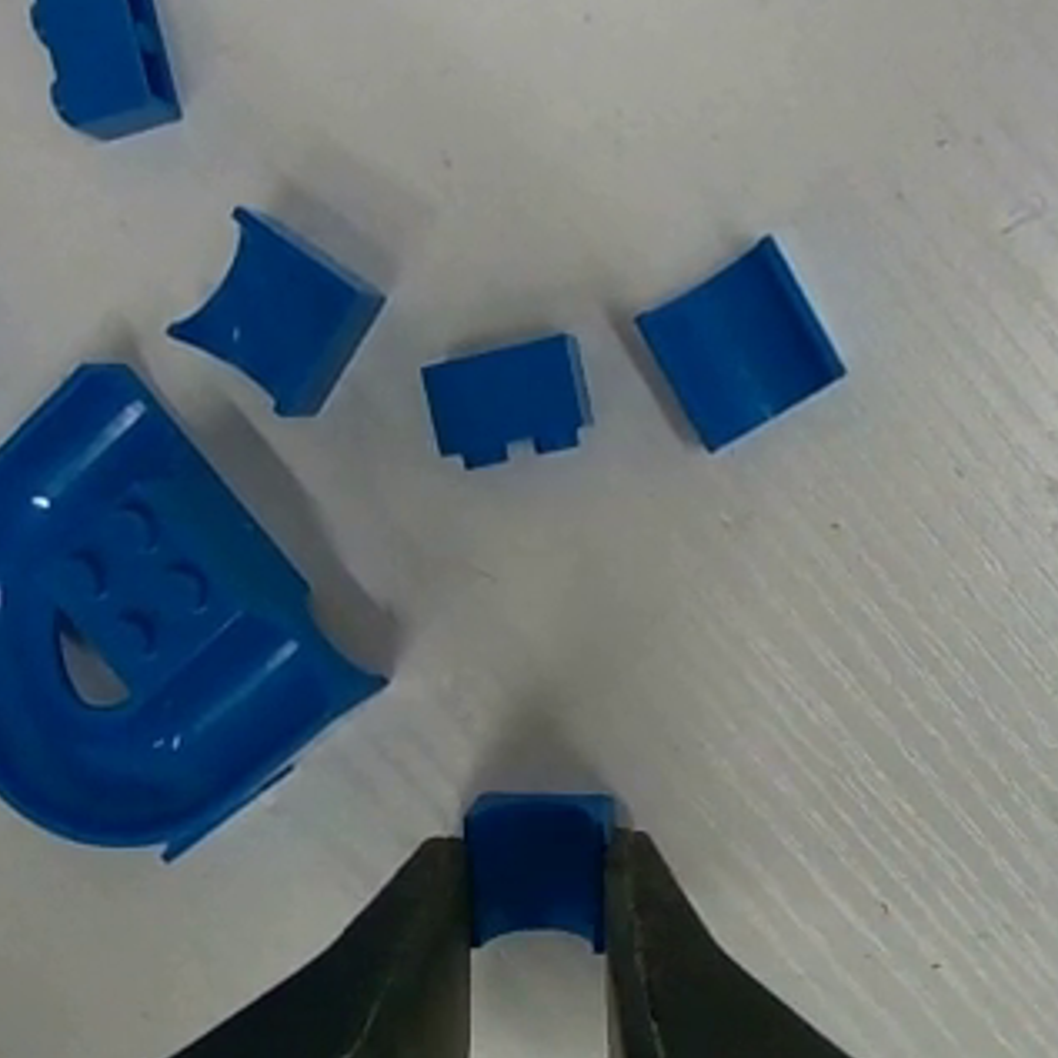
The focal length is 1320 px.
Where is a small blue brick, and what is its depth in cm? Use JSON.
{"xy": [95, 15], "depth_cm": 13.6}
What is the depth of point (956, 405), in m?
0.14
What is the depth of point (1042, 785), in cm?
14.3
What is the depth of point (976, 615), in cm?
14.0
